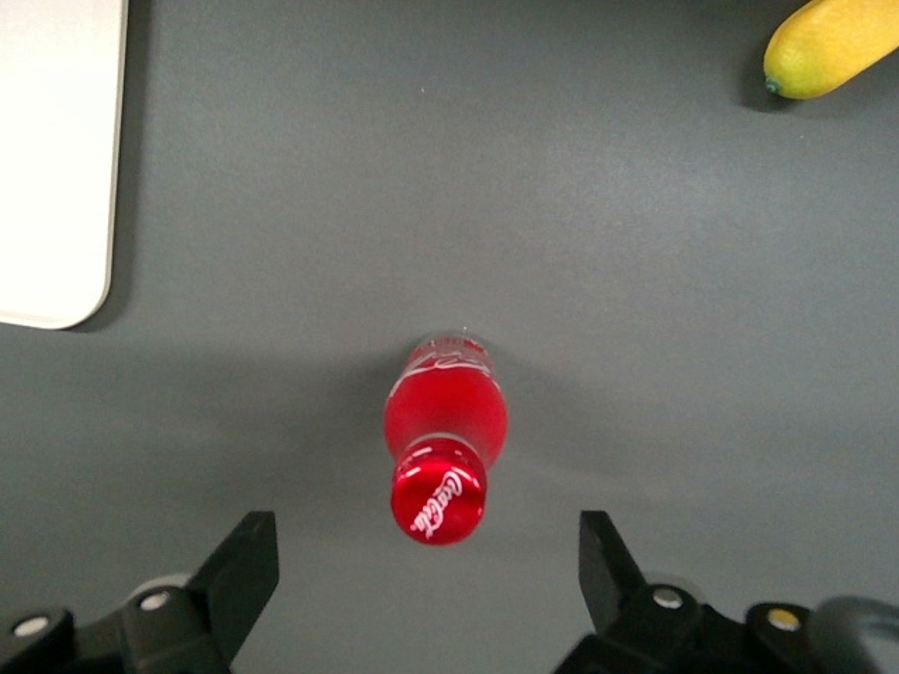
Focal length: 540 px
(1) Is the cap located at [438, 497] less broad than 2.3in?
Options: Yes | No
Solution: Yes
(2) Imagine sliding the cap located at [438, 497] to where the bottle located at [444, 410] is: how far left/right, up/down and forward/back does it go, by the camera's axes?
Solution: 0.0in to the right, 0.7in up, 1.7in forward
